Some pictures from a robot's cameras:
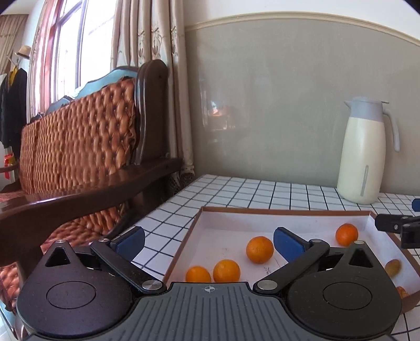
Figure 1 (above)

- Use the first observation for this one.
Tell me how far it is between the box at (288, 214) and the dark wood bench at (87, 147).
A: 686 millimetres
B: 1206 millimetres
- A
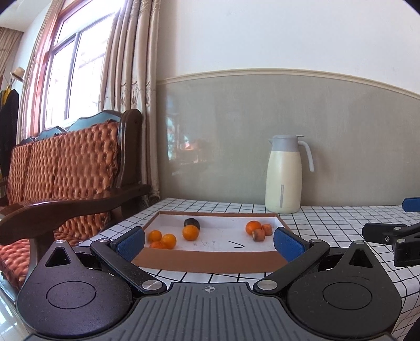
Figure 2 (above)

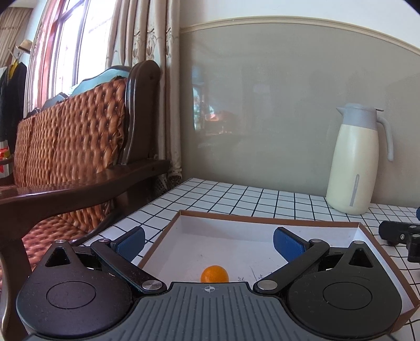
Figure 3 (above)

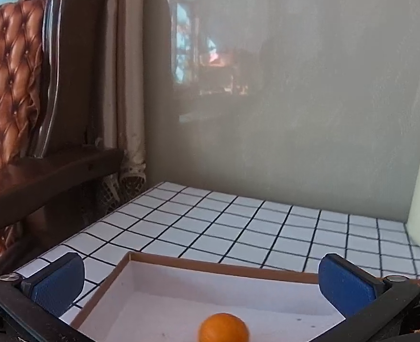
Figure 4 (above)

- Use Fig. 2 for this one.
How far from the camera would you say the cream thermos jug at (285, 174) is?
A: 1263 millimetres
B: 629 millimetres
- B
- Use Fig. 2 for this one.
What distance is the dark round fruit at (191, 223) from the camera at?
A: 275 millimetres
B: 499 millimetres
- B
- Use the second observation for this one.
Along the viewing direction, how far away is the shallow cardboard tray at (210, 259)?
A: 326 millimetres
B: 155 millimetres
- A
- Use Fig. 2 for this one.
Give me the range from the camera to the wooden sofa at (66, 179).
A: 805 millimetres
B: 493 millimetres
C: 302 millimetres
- A
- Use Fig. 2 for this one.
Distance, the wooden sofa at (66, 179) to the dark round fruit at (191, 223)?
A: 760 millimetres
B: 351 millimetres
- A
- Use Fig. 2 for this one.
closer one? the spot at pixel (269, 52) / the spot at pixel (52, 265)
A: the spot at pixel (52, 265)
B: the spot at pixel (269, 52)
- A
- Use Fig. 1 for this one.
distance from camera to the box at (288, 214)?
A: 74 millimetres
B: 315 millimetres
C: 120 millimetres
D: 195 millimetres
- B
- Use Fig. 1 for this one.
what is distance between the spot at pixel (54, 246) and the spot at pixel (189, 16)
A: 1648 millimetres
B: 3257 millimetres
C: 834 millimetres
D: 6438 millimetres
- C
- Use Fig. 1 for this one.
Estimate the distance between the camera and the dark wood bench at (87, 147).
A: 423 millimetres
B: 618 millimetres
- B
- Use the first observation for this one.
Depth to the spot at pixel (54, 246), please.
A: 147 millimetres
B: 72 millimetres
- B
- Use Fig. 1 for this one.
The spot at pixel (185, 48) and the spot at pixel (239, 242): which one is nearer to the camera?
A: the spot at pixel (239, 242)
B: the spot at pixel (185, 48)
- A
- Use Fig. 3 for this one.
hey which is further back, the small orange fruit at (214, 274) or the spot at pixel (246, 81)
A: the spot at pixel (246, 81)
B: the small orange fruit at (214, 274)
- A
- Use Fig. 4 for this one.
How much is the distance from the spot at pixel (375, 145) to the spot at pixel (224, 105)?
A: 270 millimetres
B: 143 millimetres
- A
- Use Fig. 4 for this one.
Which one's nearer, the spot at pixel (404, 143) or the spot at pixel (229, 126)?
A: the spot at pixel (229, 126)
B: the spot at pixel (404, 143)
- B
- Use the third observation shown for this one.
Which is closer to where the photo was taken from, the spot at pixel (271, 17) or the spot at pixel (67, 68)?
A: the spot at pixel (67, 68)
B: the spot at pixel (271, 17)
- B
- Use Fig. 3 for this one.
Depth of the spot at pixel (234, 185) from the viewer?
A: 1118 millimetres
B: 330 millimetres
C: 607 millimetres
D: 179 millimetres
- C
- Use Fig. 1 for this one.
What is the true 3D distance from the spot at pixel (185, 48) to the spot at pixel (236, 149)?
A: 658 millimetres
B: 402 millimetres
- B
